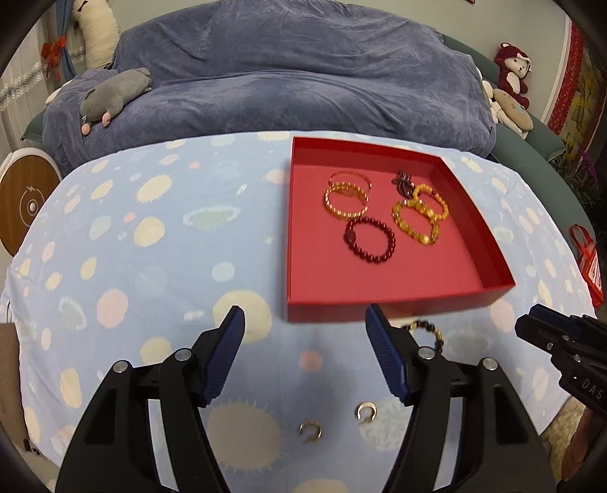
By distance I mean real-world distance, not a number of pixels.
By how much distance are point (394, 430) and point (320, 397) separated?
0.074m

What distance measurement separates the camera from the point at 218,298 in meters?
0.206

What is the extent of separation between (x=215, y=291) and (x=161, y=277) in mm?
67

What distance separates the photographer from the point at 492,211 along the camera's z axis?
0.324m

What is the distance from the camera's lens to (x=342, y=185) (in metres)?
0.302

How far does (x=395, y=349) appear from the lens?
78 mm

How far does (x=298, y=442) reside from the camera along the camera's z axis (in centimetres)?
13.5

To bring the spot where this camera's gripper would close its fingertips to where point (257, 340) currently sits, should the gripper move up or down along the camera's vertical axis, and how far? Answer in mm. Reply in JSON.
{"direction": "down", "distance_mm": 45}

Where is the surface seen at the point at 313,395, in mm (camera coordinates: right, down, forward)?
(8, 119, 160)

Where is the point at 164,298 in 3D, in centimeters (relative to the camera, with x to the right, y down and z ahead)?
(-13.8, 5.1, 19.9)

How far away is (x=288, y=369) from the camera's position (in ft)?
0.565

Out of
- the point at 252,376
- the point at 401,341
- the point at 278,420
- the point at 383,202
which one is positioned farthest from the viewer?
the point at 383,202

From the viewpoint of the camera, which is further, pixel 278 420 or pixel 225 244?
pixel 225 244

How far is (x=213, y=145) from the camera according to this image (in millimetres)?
372

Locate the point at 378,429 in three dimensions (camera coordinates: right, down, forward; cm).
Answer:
(6.1, 15.0, 14.2)

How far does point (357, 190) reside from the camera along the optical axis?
298 mm

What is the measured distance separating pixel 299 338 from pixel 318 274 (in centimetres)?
6.6

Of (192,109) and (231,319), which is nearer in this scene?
(231,319)

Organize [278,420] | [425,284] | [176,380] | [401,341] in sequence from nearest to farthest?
[176,380] < [401,341] < [278,420] < [425,284]

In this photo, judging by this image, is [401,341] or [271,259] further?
[271,259]

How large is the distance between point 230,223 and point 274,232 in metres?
0.054

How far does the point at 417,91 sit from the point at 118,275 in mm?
1318

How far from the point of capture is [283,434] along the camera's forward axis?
0.138 meters

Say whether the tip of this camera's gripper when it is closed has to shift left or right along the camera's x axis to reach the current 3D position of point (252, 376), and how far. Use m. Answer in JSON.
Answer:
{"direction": "left", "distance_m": 0.042}

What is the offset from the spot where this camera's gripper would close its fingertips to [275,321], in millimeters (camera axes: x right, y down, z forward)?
(-24, 31, 67)

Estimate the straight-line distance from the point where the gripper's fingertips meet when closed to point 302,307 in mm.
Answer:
35

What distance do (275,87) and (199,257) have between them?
0.788 metres
